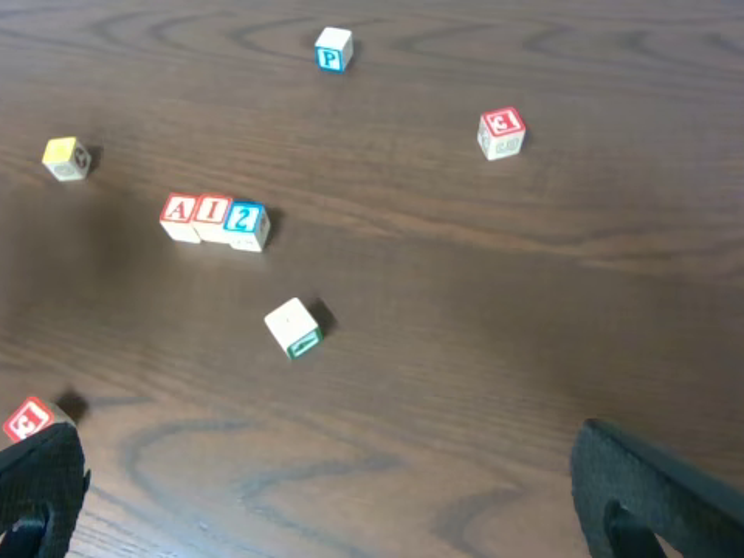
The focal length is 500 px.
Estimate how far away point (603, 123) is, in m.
0.46
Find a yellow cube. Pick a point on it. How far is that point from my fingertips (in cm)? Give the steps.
Where the fingertips would meet: pixel (318, 461), depth ~ 9.5 cm
Yellow cube: pixel (67, 155), depth ~ 49.5 cm
Forward = object depth - fingertip depth = 49.5 - 9.5 = 40.0 cm
Right of the fingertips ~ -24.9 cm
Down from the fingertips ~ -15.4 cm
Total distance = sqrt(forward**2 + right**2 + down**2) = sqrt(40.0**2 + (-24.9)**2 + (-15.4)**2) = 49.6 cm
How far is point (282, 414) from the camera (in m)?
0.37
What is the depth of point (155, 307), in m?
0.43
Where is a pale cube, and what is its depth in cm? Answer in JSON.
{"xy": [335, 44], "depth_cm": 51.8}
